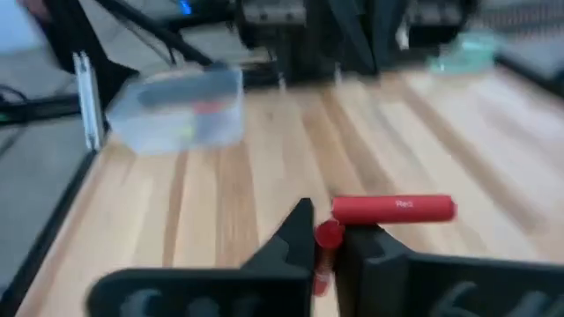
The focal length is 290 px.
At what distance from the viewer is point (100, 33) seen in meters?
0.47

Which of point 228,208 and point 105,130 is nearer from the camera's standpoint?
point 228,208

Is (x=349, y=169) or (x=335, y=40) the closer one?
(x=335, y=40)

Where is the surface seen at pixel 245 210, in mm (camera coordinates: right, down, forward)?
(-49, 60, 338)

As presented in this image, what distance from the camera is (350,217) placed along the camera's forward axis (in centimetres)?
7.6

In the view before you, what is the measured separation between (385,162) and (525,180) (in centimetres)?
16.1

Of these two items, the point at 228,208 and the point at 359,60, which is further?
the point at 228,208

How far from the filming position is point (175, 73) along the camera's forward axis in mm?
483

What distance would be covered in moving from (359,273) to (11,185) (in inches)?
20.89

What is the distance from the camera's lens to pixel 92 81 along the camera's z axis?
0.46m

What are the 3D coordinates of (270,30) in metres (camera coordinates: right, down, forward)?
(-0.013, -0.104, 0.230)

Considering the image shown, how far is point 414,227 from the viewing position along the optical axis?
30.3 centimetres

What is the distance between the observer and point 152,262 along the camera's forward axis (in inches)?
11.67

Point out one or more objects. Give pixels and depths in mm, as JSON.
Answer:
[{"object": "smooth cylindrical red crayon", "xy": [394, 209], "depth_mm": 76}]

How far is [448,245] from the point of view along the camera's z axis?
0.938 feet

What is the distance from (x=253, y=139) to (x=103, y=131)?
25.1 cm

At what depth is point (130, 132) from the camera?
403 mm

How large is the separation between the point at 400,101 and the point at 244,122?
264mm
